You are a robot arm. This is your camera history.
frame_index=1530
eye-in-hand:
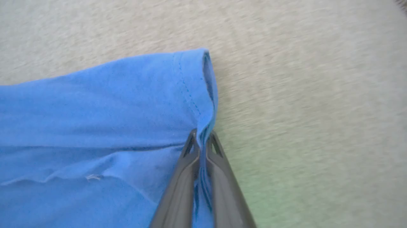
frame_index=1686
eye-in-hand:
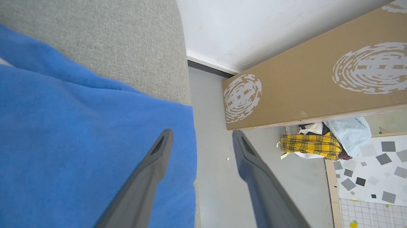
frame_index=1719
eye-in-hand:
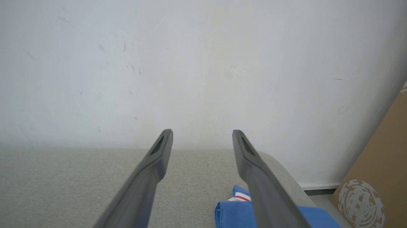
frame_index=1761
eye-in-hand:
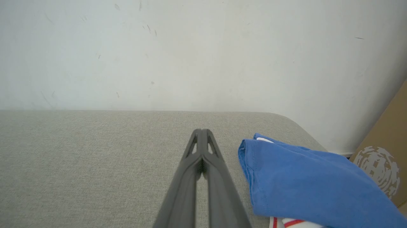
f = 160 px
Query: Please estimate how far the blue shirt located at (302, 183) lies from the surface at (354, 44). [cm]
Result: ~54.2 cm
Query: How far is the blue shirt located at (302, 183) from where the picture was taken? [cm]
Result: Its depth is about 21.1 cm.
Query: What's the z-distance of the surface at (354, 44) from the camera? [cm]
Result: The surface at (354, 44) sits about 47.6 cm away.
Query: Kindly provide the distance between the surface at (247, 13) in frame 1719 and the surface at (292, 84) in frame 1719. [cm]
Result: Roughly 26.0 cm.
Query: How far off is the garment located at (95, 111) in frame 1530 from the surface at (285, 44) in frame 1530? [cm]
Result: roughly 14.3 cm
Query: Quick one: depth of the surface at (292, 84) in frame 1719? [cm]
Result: Its depth is about 49.8 cm.
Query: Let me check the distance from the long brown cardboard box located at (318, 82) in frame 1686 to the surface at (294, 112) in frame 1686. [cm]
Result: Somewhere around 11.1 cm.
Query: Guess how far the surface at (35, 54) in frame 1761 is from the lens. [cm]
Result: 45.9 cm or so.
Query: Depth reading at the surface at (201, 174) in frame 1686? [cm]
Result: 59.3 cm or so.
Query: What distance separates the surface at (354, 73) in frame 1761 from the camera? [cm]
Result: Looks like 52.8 cm.
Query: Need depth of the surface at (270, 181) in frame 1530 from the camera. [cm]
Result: Approximately 10.1 cm.
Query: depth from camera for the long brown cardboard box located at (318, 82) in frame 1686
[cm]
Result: Roughly 44.8 cm.
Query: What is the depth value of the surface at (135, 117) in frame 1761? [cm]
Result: The depth is 39.2 cm.
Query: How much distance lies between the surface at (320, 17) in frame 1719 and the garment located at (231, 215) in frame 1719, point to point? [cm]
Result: It comes to 53.9 cm.
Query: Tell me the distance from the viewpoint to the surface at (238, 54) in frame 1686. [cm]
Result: Depth: 60.7 cm.
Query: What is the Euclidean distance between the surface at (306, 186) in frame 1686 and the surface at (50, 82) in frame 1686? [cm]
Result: It comes to 130.4 cm.
